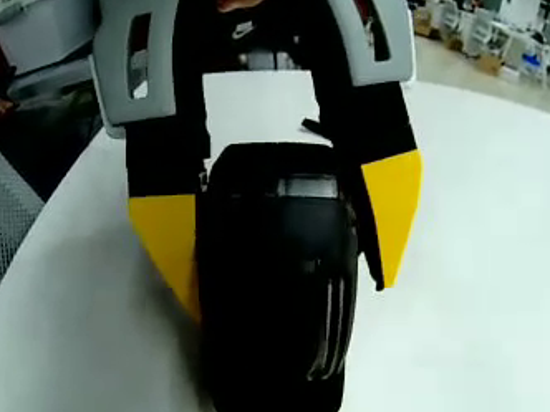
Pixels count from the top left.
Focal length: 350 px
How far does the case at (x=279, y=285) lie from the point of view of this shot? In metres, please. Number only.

0.086

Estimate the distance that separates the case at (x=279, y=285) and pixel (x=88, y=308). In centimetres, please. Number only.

12.2

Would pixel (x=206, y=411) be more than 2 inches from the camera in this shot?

Yes

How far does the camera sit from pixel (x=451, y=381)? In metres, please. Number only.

0.122

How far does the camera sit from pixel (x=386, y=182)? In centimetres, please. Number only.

10.6

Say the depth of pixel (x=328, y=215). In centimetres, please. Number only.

8.9

